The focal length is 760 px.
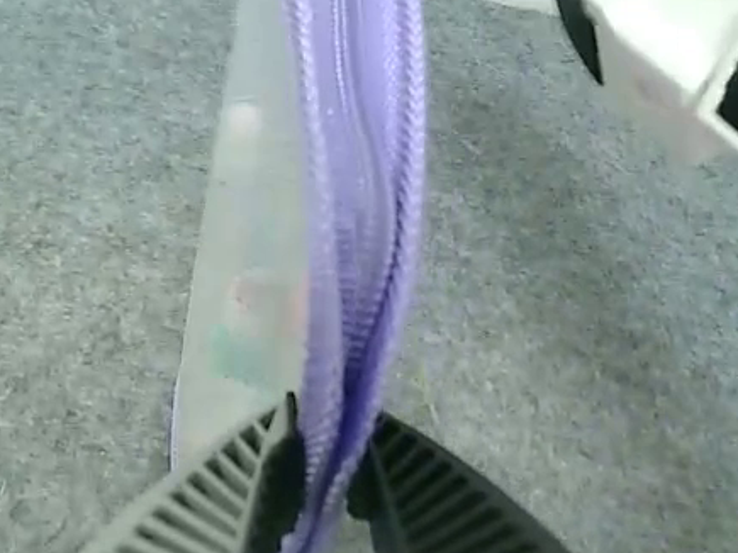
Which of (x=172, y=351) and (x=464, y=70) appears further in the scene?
(x=464, y=70)

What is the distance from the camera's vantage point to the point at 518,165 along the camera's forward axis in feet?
1.465

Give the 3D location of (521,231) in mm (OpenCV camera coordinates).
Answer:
(84, -25, 423)

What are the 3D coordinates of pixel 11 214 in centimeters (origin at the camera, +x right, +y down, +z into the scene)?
(-14.6, -2.5, 31.4)

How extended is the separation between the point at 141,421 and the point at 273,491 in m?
0.203

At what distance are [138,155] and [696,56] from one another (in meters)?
0.247

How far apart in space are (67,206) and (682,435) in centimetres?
32.0

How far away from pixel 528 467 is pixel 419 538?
0.272 metres

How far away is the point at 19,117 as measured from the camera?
13.23 inches

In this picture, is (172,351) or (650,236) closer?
(172,351)

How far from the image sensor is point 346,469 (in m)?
0.116

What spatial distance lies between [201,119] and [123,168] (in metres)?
0.049

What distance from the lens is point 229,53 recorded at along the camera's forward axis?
15.68 inches

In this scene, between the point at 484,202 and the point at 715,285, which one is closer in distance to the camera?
the point at 484,202

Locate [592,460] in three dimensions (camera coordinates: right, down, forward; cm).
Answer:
(10.8, 8.9, 36.9)

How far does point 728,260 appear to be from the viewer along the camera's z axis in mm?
480

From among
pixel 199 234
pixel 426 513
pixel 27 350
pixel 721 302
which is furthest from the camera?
pixel 721 302

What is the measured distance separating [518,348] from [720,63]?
0.732ft

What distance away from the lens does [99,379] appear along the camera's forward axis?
296 mm

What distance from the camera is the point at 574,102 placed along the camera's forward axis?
0.494 meters

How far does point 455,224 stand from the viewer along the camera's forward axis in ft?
1.335

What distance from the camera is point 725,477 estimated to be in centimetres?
39.6

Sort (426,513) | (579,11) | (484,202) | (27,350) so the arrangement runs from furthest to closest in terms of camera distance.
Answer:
(484,202) → (27,350) → (579,11) → (426,513)
